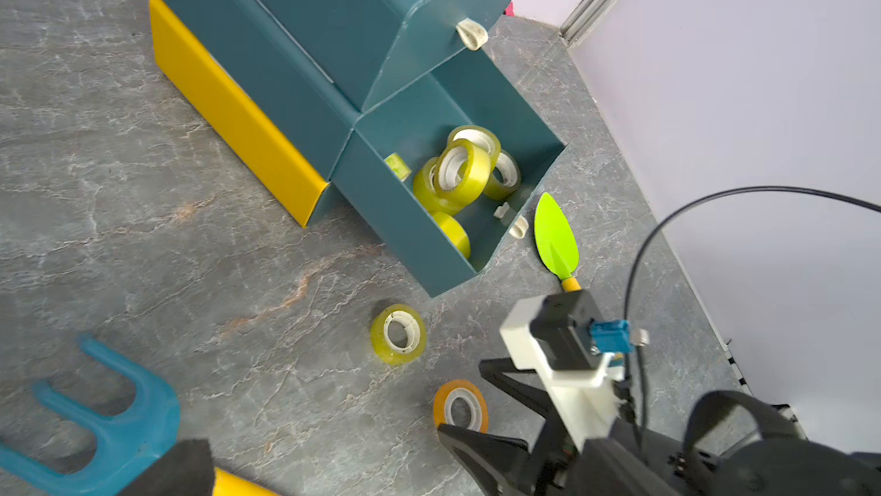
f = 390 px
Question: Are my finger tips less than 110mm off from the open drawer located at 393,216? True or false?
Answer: False.

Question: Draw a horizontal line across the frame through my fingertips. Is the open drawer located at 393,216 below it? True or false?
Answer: False.

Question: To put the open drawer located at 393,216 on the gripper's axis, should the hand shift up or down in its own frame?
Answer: Down.

